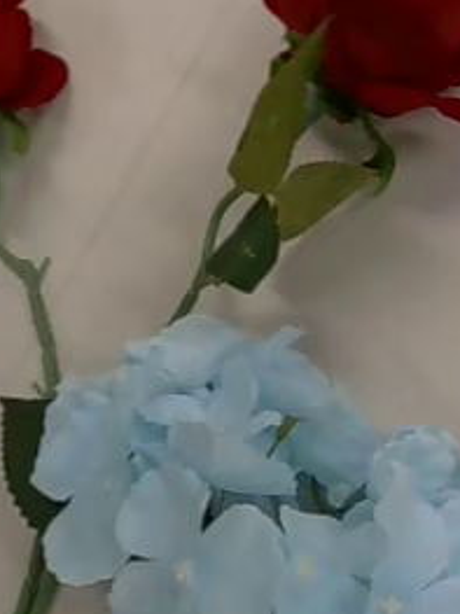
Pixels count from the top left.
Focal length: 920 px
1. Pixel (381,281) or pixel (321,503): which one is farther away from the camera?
Pixel (381,281).
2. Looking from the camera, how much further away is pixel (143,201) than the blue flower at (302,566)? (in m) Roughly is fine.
0.15 m.
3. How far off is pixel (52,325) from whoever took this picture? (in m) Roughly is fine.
0.40 m.
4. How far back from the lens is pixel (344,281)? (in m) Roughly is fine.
0.36 m.
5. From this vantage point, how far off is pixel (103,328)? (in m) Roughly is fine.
0.39 m.
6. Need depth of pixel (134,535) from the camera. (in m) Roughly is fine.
0.26 m.
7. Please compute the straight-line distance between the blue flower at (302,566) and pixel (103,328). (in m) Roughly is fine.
0.17 m.
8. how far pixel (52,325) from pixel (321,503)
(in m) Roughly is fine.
0.16 m.
